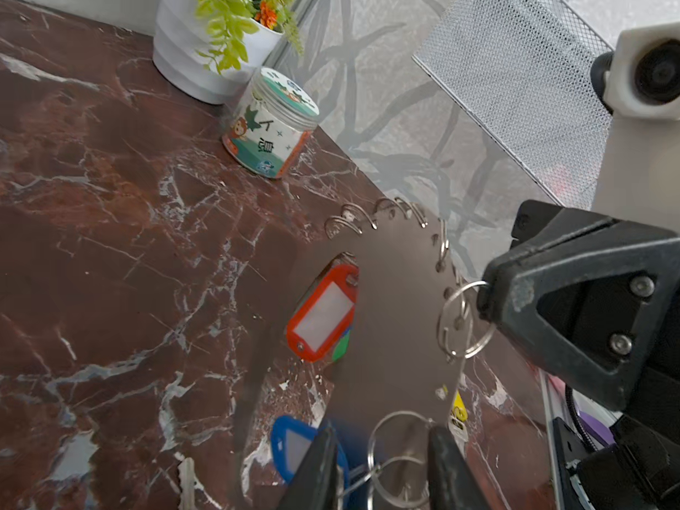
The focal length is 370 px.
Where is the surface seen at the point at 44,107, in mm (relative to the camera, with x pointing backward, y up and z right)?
(-312, 108, -226)

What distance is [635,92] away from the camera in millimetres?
132

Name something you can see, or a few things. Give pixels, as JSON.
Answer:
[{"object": "keys", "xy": [458, 414]}]

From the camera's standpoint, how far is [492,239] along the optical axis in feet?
2.24

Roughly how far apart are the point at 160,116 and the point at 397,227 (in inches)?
14.31

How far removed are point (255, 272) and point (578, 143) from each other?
538 mm

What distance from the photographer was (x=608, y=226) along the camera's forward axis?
0.14 metres

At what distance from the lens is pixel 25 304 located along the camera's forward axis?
21.5 cm

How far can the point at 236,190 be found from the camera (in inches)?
15.55

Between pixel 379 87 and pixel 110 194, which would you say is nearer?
pixel 110 194

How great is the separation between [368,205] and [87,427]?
0.46m

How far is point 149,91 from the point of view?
0.41 meters

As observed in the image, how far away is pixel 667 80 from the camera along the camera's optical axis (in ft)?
0.40

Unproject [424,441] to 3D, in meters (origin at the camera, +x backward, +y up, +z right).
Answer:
(-0.101, -0.047, 0.023)

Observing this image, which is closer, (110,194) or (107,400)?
(107,400)

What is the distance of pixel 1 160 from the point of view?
260 millimetres

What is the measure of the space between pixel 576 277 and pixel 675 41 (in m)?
0.09

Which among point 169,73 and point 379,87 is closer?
point 169,73
